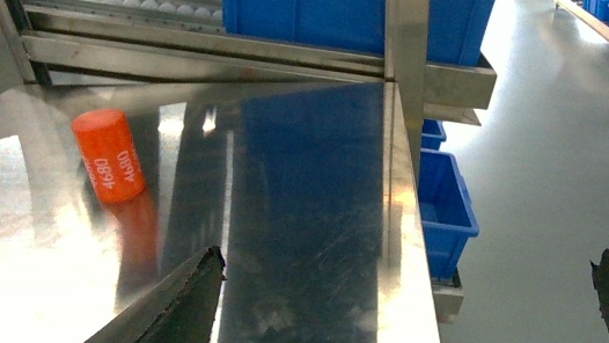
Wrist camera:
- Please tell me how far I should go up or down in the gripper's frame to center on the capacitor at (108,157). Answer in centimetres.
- Down by 15.2 cm.
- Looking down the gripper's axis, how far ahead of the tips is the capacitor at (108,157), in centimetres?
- Roughly 29.7 cm.
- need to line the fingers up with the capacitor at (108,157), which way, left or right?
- Left.
